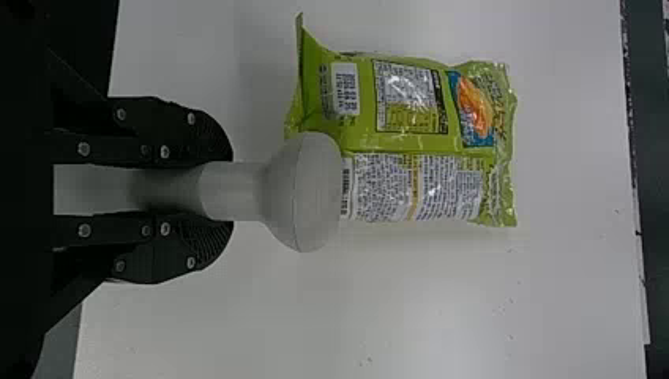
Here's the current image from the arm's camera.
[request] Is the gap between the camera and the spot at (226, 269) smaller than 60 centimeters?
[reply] Yes.
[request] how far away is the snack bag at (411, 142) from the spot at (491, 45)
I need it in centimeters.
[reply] 20.6
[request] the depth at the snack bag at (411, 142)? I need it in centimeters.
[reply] 27.4
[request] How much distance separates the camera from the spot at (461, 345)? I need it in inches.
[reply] 13.1
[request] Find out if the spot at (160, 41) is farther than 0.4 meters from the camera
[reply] No.
